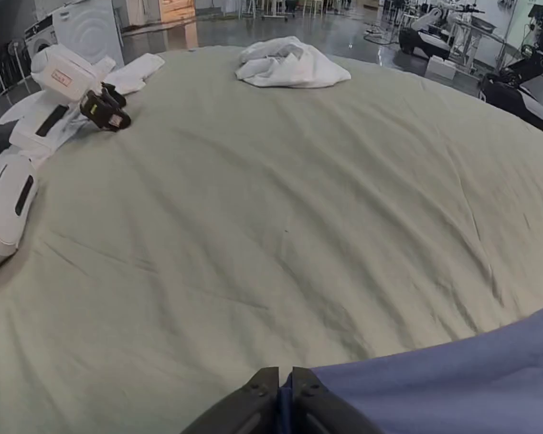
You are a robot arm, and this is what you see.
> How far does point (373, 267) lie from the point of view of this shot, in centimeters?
Maybe 21.3 centimeters.
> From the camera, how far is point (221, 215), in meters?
Looks like 0.254 meters.
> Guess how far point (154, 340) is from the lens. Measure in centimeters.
That's 17.3 centimeters.
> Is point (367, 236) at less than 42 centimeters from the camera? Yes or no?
Yes
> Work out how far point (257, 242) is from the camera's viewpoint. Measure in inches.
It's roughly 9.1 inches from the lens.
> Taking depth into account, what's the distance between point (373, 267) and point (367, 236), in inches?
The distance is about 1.3 inches.
